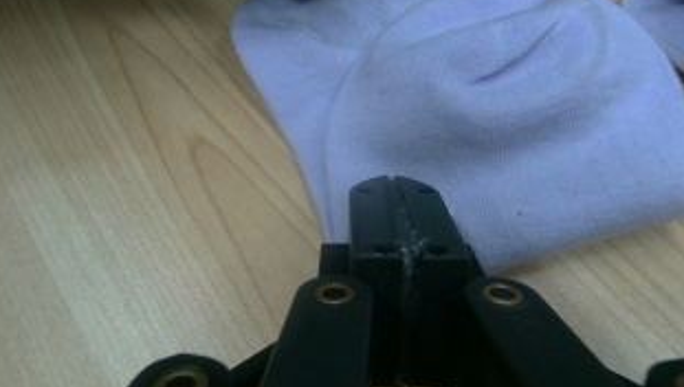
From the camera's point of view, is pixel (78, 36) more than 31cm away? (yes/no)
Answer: No.
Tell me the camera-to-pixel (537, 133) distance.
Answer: Approx. 10.6cm.
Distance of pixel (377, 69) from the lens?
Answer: Approx. 11.6cm.
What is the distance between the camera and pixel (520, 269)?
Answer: Approx. 11.0cm.
